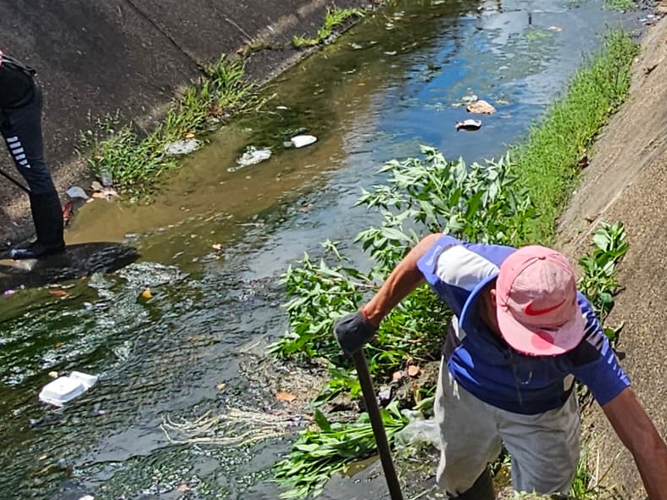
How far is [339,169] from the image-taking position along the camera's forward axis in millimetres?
8750

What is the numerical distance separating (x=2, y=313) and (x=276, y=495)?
246 centimetres

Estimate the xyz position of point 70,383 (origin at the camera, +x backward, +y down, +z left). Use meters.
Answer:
(-6.16, 0.61, 1.17)

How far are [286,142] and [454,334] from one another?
554 cm

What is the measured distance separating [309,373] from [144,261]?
6.01 feet

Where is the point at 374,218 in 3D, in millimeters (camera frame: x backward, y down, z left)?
(-7764, -198, -267)

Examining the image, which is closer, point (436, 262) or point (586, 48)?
point (436, 262)

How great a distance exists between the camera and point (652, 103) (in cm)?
790

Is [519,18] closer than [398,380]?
No

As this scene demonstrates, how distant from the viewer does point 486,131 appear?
9.25 meters

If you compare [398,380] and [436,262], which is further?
[398,380]

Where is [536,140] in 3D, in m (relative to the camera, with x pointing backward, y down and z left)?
(-8.44, -0.76, -1.39)

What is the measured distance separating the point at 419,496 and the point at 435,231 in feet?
4.48

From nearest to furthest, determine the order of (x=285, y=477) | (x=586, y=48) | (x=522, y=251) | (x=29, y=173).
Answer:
1. (x=522, y=251)
2. (x=285, y=477)
3. (x=29, y=173)
4. (x=586, y=48)

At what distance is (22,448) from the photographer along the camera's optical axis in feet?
18.9

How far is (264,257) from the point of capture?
24.2ft

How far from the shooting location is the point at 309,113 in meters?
10.1

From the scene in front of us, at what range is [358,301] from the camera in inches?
234

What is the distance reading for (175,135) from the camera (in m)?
9.59

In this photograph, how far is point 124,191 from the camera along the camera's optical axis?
8700mm

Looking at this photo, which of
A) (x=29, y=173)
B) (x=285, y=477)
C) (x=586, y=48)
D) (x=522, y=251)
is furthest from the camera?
(x=586, y=48)

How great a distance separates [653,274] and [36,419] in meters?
2.83

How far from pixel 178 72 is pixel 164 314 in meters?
4.16
